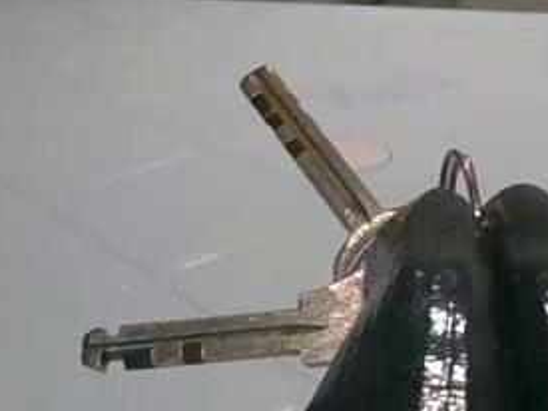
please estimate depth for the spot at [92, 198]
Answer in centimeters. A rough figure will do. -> 46 cm
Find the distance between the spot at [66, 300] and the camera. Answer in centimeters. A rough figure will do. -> 37 cm
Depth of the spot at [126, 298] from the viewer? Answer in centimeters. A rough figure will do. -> 37 cm
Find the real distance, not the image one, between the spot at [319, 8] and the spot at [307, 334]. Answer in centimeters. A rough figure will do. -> 81 cm
